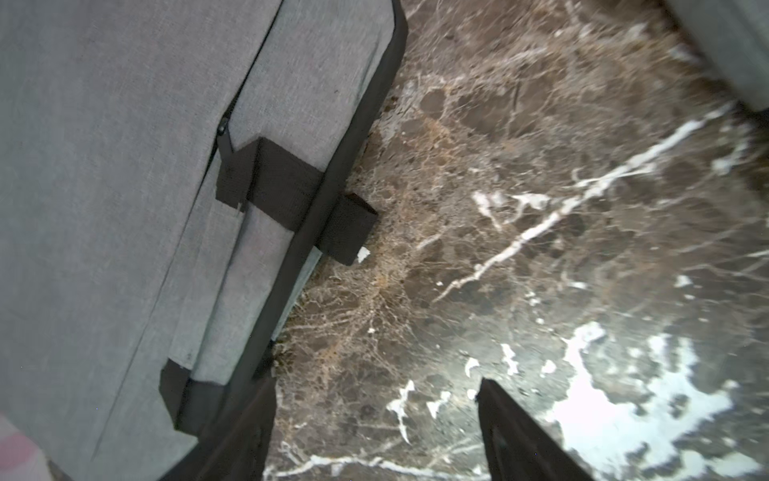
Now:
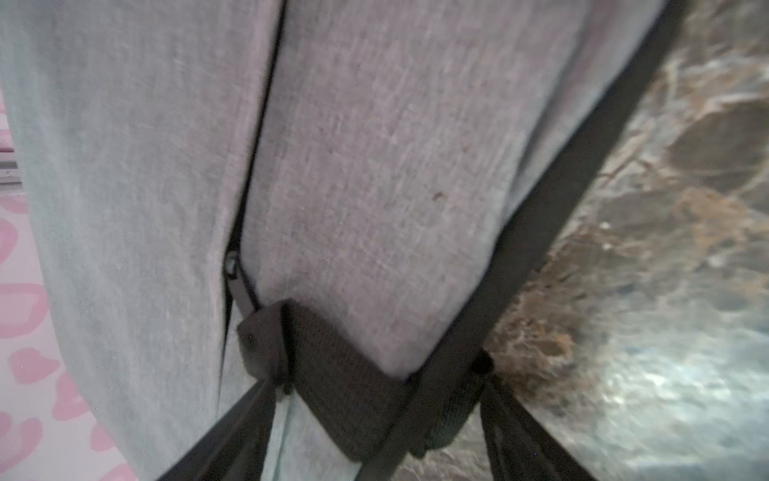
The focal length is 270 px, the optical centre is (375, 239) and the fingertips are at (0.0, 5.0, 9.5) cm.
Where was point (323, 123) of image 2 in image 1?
[289, 60]
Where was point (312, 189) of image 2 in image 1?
[280, 88]
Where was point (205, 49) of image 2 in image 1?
[229, 17]
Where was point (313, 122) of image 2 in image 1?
[284, 59]
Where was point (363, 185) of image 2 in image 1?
[306, 85]
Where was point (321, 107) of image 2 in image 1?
[289, 53]
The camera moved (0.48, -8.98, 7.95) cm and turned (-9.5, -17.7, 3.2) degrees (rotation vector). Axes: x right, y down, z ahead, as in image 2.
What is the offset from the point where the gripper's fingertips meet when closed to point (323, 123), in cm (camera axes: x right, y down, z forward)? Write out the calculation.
Same point in image 1: (289, 60)
Lens distortion: small, but non-square pixels can throw off triangulation
Depth by eye ≈ 8.0 cm
Right of the camera ≈ -1.5 cm
Down from the camera ≈ -3.2 cm
From the fingertips = (right, down, depth) - fingertips = (-1.5, -3.2, 8.0) - (0.0, 5.0, 9.5) = (-1.5, -8.2, -1.5) cm
Between the fingers? no
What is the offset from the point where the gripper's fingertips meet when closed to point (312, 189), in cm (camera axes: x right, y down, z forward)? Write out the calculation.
Same point in image 1: (280, 88)
Lens distortion: small, but non-square pixels can throw off triangulation
Depth by eye ≈ 8.8 cm
Right of the camera = (x - centre x) * depth / focal length = (312 - 375) * 8.8 / 270 = -2.1 cm
Down from the camera = (y - centre y) * depth / focal length = (189 - 239) * 8.8 / 270 = -1.6 cm
From the fingertips = (right, down, depth) - fingertips = (-2.1, -1.6, 8.8) - (0.0, 5.0, 9.5) = (-2.1, -6.6, -0.7) cm
Between the fingers? no
